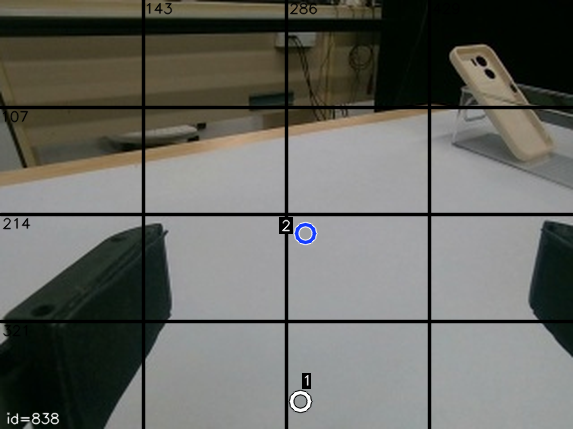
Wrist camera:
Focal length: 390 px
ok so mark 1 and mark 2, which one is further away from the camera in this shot mark 2
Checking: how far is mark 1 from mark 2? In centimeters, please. ~14.8 cm
